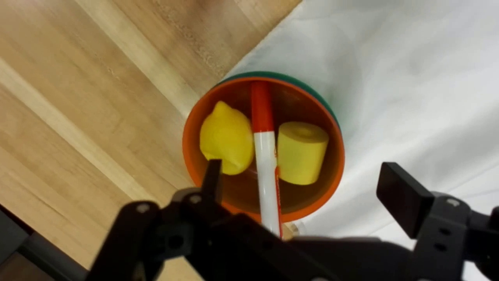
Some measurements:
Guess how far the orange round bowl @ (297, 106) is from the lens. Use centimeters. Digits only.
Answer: 23.1
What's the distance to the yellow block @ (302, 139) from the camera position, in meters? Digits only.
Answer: 0.207
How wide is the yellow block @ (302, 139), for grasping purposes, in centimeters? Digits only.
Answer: 3.4
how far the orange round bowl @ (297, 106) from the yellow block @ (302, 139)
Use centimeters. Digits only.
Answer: 3.6
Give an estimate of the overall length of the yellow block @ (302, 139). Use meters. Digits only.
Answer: 0.048
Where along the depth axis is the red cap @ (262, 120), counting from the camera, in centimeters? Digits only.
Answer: 21.2
